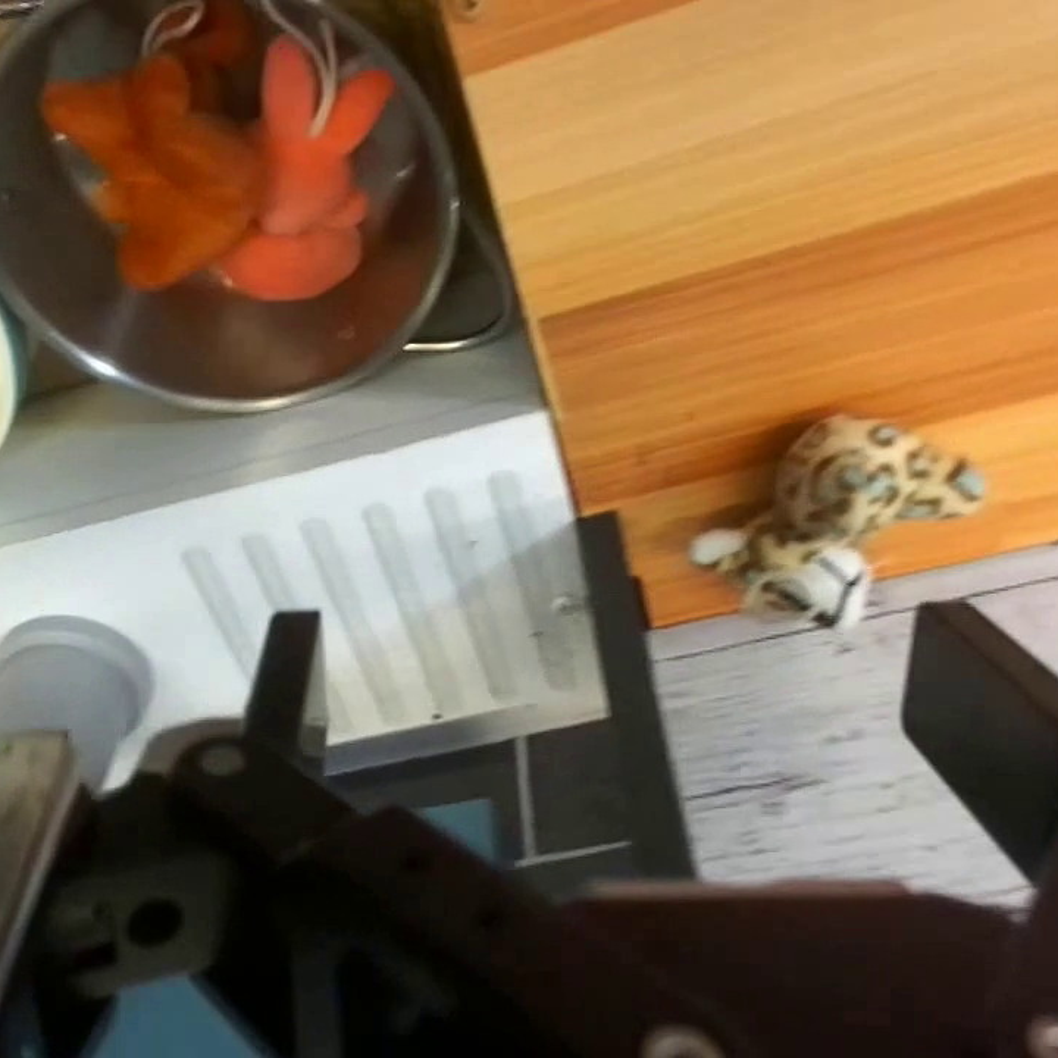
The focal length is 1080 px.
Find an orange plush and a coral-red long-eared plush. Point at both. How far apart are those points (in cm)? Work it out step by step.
Orange plush: at (165, 191), depth ≈ 29.3 cm
Coral-red long-eared plush: at (310, 182), depth ≈ 30.9 cm
Gap across the image ≈ 3.8 cm
Depth gap = 30.9 − 29.3 = 1.6 cm
Straight-line distance = √(gap across the image² + depth gap²) = √(3.8² + 1.6²) = 4.1 cm
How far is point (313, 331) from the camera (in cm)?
33.0
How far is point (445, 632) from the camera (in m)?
0.332
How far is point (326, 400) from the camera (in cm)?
32.5
